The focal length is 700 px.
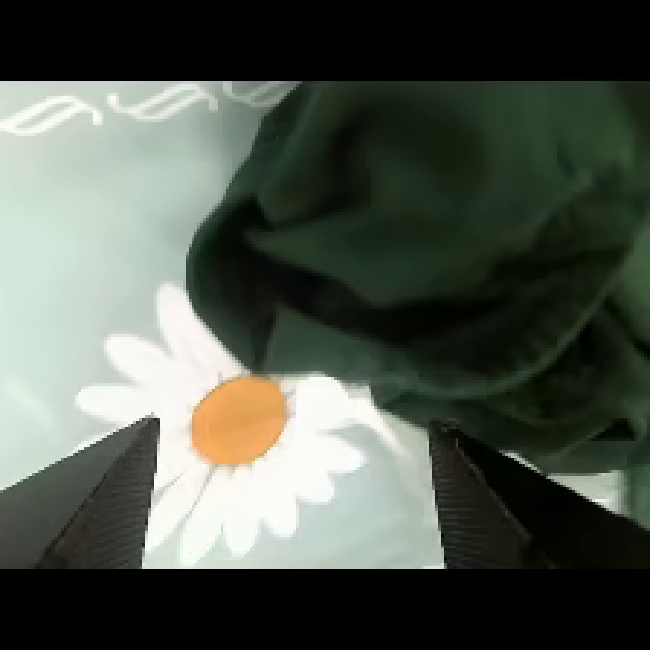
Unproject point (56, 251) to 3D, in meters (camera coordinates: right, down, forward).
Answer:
(-0.074, -0.026, 0.209)

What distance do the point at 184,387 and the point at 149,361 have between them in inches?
0.65

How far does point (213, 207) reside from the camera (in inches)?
8.83

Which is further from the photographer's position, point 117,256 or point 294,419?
point 294,419

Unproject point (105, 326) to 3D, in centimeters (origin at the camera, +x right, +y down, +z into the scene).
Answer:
(-6.3, -0.3, 22.3)

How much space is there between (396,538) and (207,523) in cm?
9.5

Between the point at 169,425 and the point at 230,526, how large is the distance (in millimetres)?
55

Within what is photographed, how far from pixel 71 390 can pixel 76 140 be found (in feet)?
0.257

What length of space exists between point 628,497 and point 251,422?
24.6 cm

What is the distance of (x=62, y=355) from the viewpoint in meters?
0.220

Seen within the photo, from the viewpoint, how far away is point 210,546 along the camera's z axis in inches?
10.77

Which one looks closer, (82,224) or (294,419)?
(82,224)

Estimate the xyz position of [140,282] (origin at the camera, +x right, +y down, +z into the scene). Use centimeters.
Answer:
(-5.2, -1.7, 22.3)

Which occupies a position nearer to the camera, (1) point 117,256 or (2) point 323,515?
(1) point 117,256

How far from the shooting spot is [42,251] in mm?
207

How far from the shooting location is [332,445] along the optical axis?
0.281 metres

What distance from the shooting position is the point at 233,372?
0.816 ft

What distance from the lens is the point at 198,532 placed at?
268mm

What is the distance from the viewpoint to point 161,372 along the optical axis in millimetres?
237

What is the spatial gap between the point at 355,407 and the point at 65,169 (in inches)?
5.57

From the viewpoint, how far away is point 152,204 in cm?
21.6
